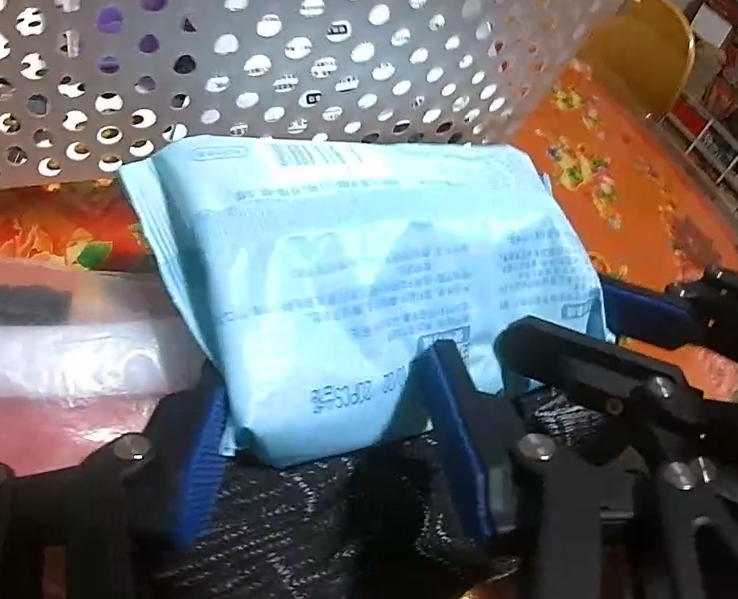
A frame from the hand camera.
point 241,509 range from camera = 10.1 cm.
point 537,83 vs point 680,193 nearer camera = Point 537,83.
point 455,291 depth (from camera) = 13.3 cm.
